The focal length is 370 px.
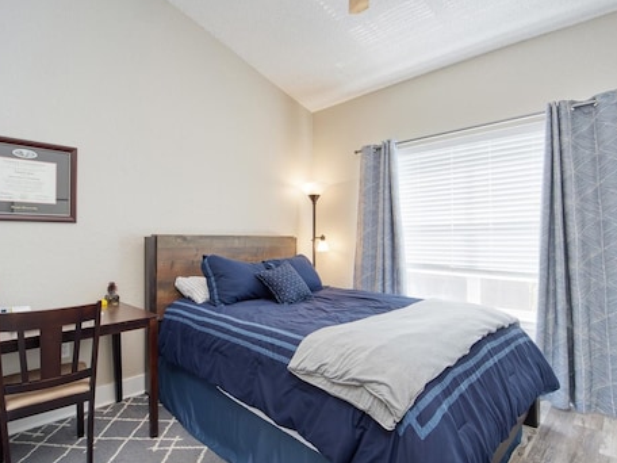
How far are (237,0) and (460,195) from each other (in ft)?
8.24

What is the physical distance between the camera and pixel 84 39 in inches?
99.5

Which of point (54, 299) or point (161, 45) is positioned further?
point (161, 45)

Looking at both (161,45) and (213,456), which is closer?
(213,456)

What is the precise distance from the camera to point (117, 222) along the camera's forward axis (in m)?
2.68

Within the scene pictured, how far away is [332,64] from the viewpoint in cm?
360

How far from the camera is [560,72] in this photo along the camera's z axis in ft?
9.49

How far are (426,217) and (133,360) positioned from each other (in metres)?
2.86

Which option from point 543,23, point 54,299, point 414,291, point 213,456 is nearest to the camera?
point 213,456

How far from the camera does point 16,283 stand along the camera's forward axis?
2192mm

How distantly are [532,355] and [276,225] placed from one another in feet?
8.55

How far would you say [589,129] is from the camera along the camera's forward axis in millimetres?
2695

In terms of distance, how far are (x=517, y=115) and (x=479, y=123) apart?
0.93 feet

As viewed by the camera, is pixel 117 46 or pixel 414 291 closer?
pixel 117 46

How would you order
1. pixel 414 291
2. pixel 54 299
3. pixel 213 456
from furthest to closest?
pixel 414 291
pixel 54 299
pixel 213 456

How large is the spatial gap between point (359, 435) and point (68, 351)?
2082 millimetres

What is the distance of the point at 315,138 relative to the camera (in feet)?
14.8

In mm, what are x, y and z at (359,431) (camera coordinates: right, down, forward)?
(182, 737, 1367)

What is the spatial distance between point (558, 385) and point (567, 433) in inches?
13.8

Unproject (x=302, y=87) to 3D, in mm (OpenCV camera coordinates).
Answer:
(-82, -1586, 4058)

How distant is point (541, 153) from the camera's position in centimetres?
297

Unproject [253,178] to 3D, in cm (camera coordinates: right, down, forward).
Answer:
(-58, -55, 377)

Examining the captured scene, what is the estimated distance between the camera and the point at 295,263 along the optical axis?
3.38 meters
